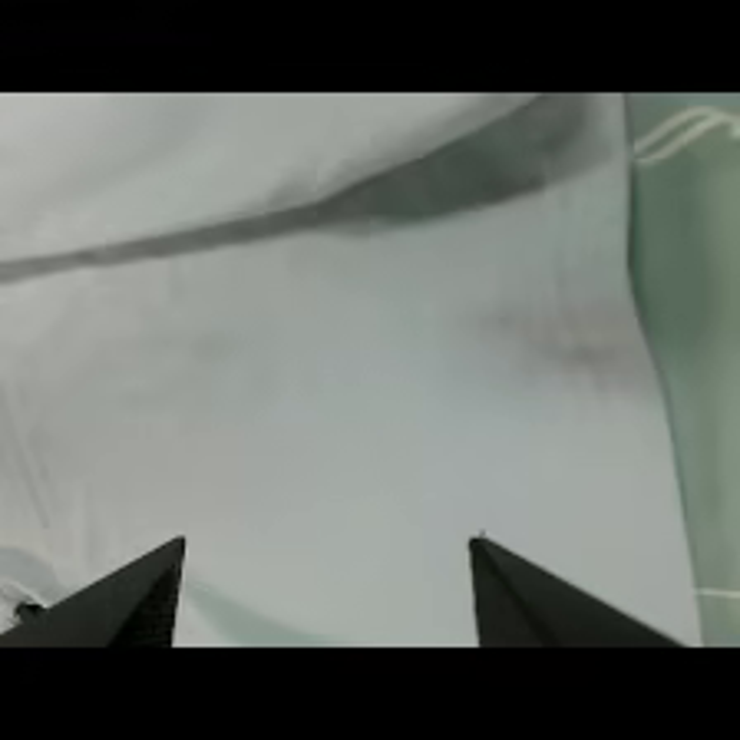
Which has the lower depth value, the surface at (725, 335) or the surface at (447, 265)? The surface at (725, 335).
Does the camera see the surface at (431, 500) from a shorter distance than the surface at (553, 325)? no
Estimate depth: the surface at (107, 361). In cm, please. 35.5 cm from the camera.
Determine whether the surface at (487, 371) is located at a distance greater than 10 cm from the camera. yes
Quick check: how far is the surface at (632, 510) from the surface at (553, 325), in cm? 5.6 cm
What's the camera depth reading for the surface at (632, 510), in cm? About 20.9 cm.
